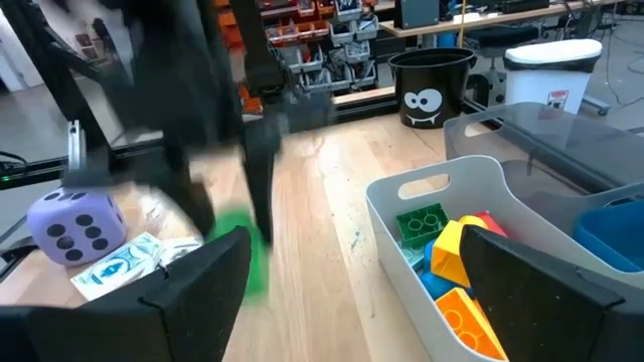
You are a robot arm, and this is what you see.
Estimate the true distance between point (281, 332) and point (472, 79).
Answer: about 61.3cm
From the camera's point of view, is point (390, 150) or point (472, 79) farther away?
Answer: point (472, 79)
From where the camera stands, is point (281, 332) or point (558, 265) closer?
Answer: point (558, 265)
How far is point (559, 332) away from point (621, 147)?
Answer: about 37.8cm
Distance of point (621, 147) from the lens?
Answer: about 33.3cm
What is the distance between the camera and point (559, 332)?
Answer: about 6.6cm
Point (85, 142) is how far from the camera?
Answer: about 59.9cm
